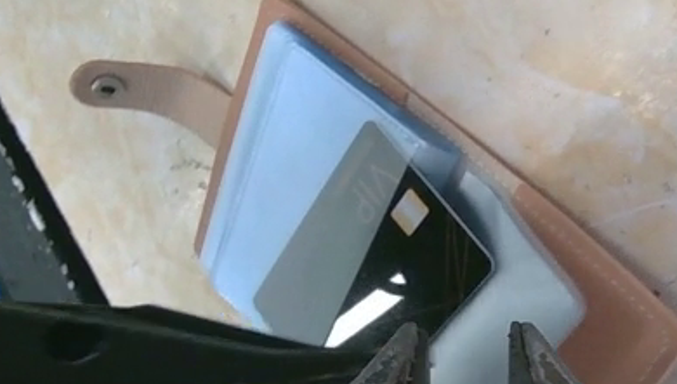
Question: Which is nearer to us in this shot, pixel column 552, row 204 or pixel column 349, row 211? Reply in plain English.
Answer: In this photo, of pixel column 552, row 204 and pixel column 349, row 211, the one closer to the camera is pixel column 552, row 204.

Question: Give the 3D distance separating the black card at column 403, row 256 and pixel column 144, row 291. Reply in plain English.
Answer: A string stretched from the black card at column 403, row 256 to pixel column 144, row 291 would measure 6.0 in.

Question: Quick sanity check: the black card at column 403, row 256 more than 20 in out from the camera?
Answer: nope

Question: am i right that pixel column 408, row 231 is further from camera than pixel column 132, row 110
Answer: nope

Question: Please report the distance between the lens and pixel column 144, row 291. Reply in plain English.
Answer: Along the camera's viewing axis, pixel column 144, row 291 is 12.8 in out.

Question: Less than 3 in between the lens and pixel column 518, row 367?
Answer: nope

